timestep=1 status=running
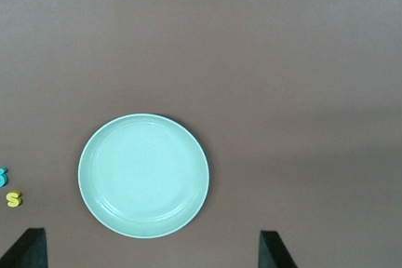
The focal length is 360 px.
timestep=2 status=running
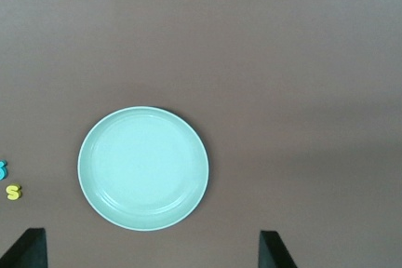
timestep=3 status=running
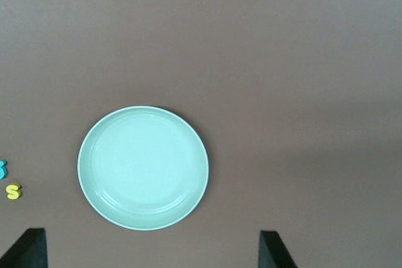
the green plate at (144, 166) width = 200 millimetres
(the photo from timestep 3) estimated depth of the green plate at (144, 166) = 566 millimetres
